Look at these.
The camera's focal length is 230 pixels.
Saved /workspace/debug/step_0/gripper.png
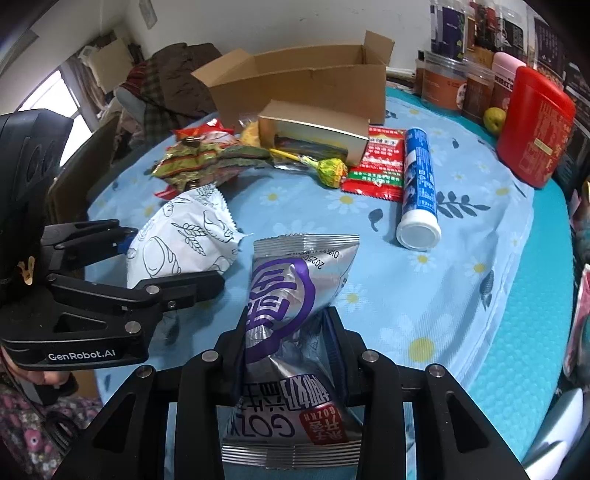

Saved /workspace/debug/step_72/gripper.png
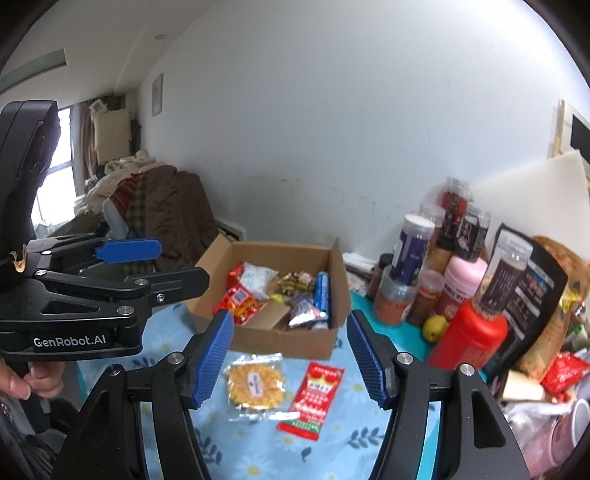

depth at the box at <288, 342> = 32.7 centimeters
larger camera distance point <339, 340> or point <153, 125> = point <153, 125>
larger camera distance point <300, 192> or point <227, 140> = point <227, 140>
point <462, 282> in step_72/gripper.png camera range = 34.1 centimeters
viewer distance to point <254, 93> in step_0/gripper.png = 23.5 centimeters
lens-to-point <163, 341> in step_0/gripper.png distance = 14.3 centimeters
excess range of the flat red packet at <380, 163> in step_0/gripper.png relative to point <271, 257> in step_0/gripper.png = 8.7 centimeters
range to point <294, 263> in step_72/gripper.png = 53.6 centimeters
